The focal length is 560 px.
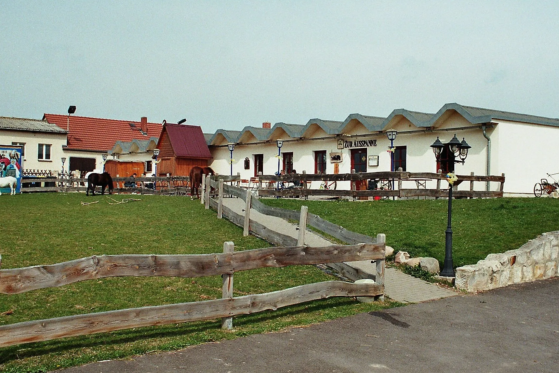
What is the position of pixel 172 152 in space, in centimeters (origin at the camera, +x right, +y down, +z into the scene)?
(-707, -226, 3693)

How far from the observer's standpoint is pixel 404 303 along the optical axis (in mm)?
8851

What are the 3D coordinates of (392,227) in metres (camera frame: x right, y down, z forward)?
(2.90, 1.06, 14.35)

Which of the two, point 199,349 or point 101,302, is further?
point 101,302

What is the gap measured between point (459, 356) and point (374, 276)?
113 inches

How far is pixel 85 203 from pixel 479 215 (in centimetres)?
1464

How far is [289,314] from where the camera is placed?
790cm

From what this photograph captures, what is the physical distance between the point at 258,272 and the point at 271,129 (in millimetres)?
22826

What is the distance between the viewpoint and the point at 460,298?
9.41 metres

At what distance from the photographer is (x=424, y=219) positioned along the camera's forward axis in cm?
1547

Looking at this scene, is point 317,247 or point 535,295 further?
point 535,295

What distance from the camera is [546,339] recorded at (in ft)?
23.8

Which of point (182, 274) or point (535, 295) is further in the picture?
point (535, 295)

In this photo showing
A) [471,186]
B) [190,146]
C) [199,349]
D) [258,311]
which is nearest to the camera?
[199,349]

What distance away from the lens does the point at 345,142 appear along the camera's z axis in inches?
1161

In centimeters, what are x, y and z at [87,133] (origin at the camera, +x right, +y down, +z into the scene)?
(-1751, -485, 5100)

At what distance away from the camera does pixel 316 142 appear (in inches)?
1225

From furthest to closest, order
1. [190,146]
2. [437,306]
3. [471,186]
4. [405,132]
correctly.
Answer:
1. [190,146]
2. [405,132]
3. [471,186]
4. [437,306]

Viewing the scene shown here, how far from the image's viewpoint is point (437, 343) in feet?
22.4

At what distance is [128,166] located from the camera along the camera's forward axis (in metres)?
43.6

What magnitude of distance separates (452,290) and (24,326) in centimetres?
704

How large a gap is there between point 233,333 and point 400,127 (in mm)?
21437

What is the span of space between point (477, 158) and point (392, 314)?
1662 centimetres
